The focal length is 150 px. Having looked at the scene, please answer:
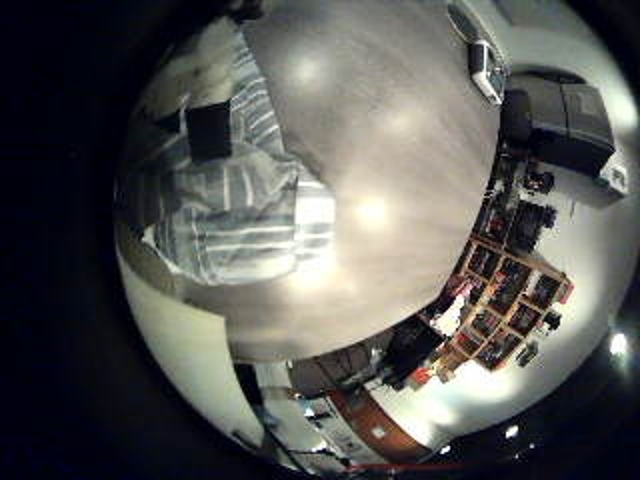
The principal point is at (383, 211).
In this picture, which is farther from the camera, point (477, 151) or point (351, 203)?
point (477, 151)

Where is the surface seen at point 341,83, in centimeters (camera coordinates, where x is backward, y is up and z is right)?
(-13.7, 15.0, -5.1)

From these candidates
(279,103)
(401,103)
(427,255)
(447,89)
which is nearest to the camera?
(279,103)

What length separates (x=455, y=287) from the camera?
48.84 inches

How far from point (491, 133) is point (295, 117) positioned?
54.2 cm

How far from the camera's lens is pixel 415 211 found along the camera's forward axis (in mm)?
270

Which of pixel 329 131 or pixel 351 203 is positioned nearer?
pixel 329 131

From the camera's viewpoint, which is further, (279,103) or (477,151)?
(477,151)

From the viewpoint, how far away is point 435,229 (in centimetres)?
32.8

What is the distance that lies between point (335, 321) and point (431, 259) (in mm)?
261

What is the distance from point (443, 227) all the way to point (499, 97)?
0.43 meters

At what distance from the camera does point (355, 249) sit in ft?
0.72

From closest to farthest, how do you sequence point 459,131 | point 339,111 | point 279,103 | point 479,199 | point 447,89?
point 279,103 < point 339,111 < point 447,89 < point 459,131 < point 479,199

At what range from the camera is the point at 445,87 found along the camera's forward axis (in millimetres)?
225

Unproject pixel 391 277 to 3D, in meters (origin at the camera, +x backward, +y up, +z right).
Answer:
(-0.289, -0.133, 0.013)

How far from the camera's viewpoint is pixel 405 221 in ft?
0.86

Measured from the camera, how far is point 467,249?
2.02 m

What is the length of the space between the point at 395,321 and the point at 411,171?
40.4 centimetres

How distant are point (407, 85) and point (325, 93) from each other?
127 mm

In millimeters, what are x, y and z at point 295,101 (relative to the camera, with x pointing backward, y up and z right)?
(-119, 115, -93)

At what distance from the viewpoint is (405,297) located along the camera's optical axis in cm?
35.1

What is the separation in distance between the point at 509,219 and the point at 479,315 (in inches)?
52.15

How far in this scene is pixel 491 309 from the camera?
4.434 feet
